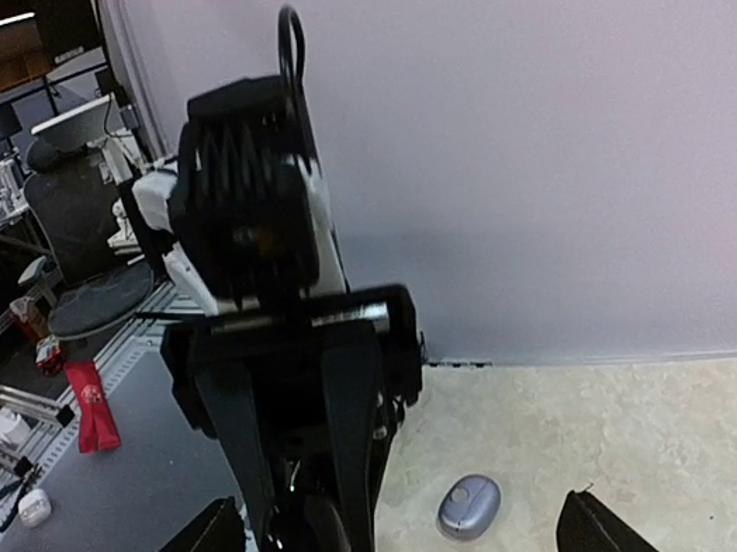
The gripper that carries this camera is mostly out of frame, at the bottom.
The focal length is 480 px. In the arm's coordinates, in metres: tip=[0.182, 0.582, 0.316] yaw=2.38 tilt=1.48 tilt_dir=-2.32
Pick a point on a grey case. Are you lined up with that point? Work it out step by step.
Grey case: pixel (469, 507)
Where the gripper would land if lowered vertically: below the image
Offset right in the image: about 0.010 m
Offset up in the image: about 0.174 m
Image right, in the arm's axes = (cos(yaw), sin(yaw)) = (cos(2.38), sin(2.38)) = (-0.724, 0.690)
Image up, in the arm's axes = (-sin(yaw), cos(yaw)) = (-0.690, -0.724)
Move = offset right * image right + offset up * image up = 0.010 * (-0.724, 0.690) + 0.174 * (-0.690, -0.724) = (-0.127, -0.119) m
Goal = tip + move = (0.182, 0.582) + (-0.127, -0.119) = (0.055, 0.463) m
Length of the move = sqrt((-0.127)^2 + (-0.119)^2) = 0.174 m
Lined up (within 0.02 m)? 0.174 >= 0.02, so no
